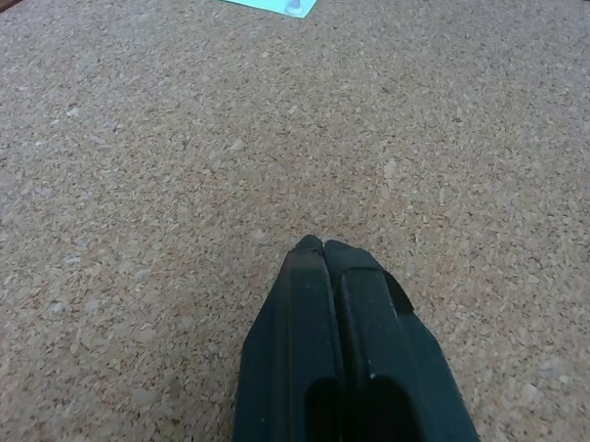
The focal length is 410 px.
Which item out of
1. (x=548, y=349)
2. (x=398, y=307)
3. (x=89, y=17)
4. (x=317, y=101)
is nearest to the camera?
(x=398, y=307)

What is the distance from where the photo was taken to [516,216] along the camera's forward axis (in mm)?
119

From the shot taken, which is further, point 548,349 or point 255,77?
point 255,77

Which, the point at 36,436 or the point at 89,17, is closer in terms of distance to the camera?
the point at 36,436

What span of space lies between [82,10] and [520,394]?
0.228m

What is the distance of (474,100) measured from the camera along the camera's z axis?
0.494 feet

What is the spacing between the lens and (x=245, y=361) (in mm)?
68

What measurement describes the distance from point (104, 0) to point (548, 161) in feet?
0.678

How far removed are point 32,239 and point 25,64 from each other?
0.305ft

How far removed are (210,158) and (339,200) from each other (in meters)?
0.044

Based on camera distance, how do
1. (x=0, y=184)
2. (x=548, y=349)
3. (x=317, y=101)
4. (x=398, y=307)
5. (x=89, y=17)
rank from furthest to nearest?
(x=89, y=17) > (x=317, y=101) > (x=0, y=184) > (x=548, y=349) > (x=398, y=307)

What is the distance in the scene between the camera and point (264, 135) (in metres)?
0.138

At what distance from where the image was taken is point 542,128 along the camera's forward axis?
0.466 ft

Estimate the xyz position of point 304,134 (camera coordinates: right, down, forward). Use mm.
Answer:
(3, -30, 139)

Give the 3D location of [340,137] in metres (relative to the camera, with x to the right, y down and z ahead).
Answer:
(0.016, -0.028, 0.138)

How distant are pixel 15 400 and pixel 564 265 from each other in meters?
0.140

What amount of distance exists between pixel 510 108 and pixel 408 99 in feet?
0.122

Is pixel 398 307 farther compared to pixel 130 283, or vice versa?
pixel 130 283

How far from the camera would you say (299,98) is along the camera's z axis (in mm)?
150

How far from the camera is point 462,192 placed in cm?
12.4

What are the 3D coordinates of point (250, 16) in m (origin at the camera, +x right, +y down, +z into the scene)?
(-0.021, -0.095, 0.185)

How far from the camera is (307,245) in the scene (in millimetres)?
101

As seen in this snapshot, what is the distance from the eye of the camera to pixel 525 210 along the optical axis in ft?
0.396
